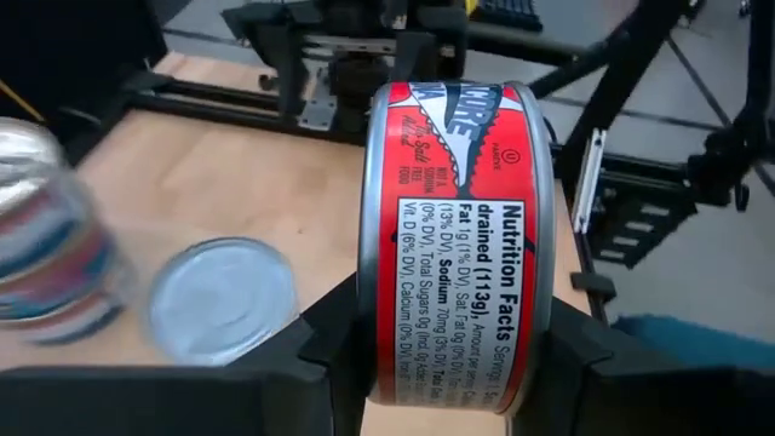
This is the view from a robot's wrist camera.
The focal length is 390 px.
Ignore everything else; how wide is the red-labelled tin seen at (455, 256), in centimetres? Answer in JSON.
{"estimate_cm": 4}
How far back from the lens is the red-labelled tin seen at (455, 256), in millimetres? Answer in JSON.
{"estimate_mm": 73}
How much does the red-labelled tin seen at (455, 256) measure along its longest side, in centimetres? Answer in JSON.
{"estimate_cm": 7}
